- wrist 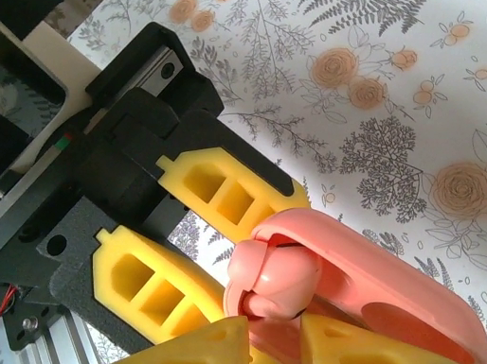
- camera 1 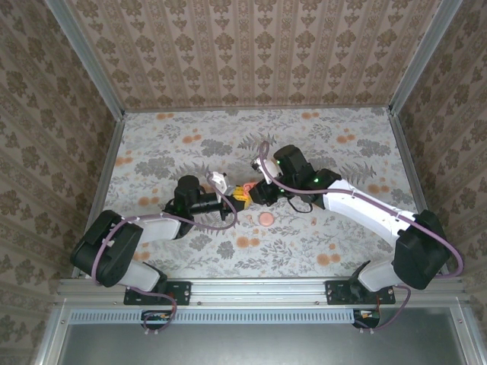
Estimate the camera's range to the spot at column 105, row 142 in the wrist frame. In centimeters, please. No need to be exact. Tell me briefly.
Maybe 11cm.

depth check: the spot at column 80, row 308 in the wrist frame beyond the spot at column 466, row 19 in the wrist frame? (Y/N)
N

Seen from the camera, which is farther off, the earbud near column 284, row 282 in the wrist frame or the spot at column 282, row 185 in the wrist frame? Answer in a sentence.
The spot at column 282, row 185 in the wrist frame is further.

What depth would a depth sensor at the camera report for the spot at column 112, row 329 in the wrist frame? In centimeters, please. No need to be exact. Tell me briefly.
Estimated at 10cm.

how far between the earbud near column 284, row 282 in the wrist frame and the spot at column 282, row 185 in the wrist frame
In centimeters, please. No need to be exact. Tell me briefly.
approx 3cm

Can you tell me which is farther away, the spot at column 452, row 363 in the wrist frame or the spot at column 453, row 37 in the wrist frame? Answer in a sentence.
The spot at column 453, row 37 in the wrist frame is further.

